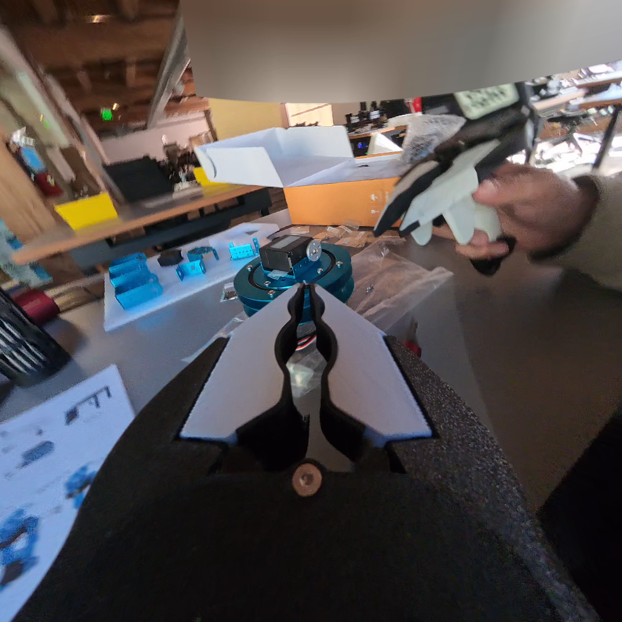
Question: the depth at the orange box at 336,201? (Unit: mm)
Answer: It's 528 millimeters away.

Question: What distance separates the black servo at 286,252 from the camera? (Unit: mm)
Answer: Maybe 231 millimeters.

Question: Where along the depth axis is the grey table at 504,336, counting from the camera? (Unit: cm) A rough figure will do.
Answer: 24 centimeters, roughly.

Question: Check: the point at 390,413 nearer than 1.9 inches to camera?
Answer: No

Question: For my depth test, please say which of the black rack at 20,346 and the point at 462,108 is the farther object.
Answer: The farther one is the black rack at 20,346.

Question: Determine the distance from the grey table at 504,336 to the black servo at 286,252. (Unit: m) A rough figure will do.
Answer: Roughly 0.21 meters in a straight line.

